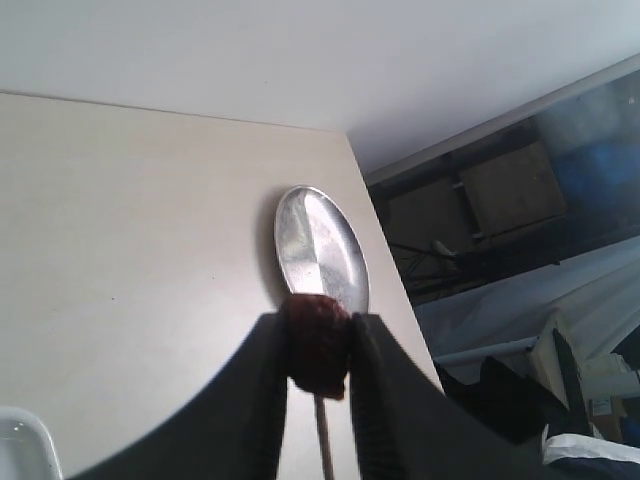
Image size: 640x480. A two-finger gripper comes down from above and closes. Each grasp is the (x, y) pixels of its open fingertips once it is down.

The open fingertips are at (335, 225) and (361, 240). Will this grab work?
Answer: No

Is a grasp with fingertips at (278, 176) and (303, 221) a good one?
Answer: Yes

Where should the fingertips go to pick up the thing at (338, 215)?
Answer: [[308, 182], [316, 225]]

